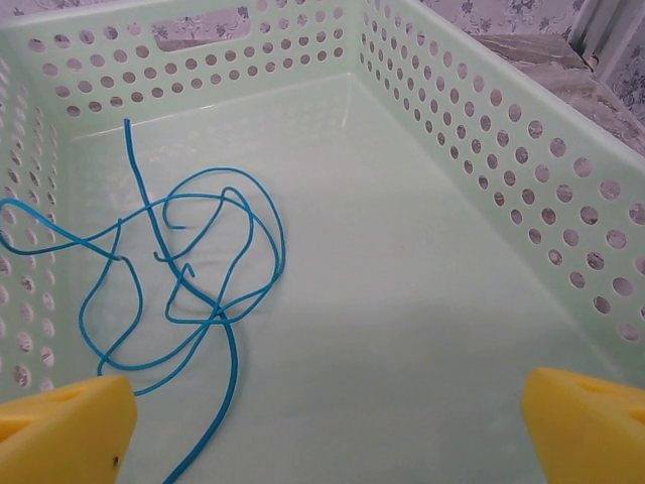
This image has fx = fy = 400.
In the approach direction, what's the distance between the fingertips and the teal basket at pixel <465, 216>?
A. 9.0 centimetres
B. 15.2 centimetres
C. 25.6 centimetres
B.

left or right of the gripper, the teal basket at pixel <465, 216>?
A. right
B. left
A.

